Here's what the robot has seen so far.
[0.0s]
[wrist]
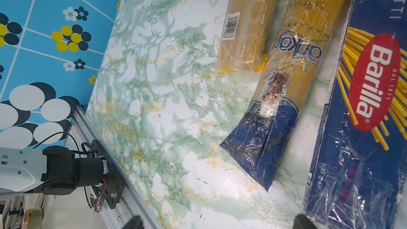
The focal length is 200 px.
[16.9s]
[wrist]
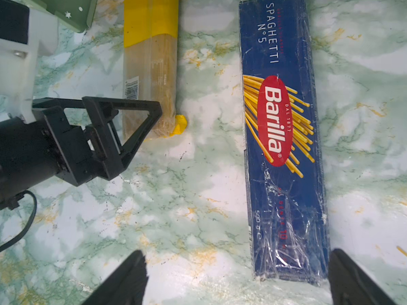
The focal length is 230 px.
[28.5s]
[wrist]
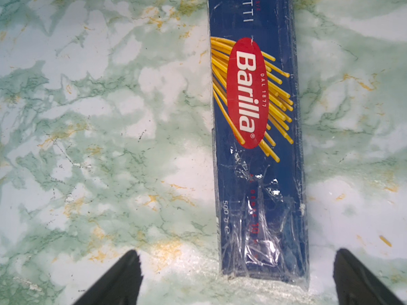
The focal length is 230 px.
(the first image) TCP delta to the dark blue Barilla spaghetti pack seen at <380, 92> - Right by 0.142 m, up by 0.023 m, forward by 0.098 m
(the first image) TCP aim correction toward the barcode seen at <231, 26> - Right by 0.024 m, up by 0.059 m
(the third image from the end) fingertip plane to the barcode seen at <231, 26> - 0.249 m
